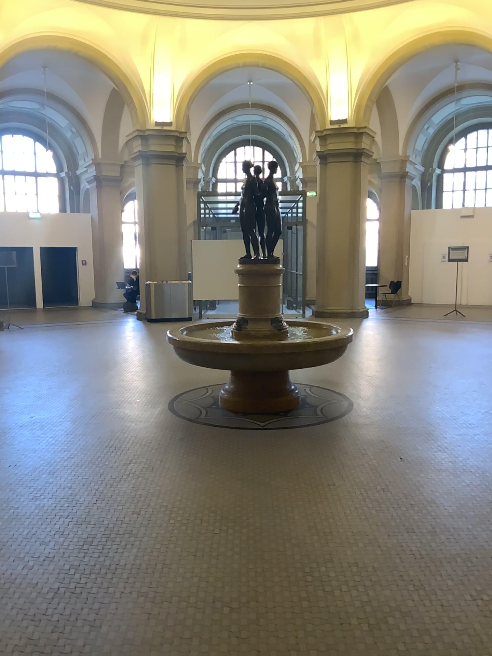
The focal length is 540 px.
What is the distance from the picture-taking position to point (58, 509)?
3354 mm

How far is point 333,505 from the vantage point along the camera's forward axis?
3406 millimetres

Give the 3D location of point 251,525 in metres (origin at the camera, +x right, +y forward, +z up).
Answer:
(0.04, 3.15, -1.19)

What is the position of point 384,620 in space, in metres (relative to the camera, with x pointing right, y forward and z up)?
(0.60, 2.33, -1.28)

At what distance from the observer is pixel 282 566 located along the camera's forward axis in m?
2.73

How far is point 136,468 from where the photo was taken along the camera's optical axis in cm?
399

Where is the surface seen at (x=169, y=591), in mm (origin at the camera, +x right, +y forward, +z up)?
(-353, 2529, -1262)

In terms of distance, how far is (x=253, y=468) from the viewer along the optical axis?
13.1ft

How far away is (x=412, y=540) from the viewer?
2.97 meters

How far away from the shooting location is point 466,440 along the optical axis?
4473 millimetres

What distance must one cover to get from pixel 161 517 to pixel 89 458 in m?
1.18

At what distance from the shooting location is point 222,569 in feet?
8.89

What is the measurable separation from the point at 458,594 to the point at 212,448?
230cm

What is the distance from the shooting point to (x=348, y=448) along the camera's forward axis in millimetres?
4387

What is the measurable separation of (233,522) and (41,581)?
1.08 metres
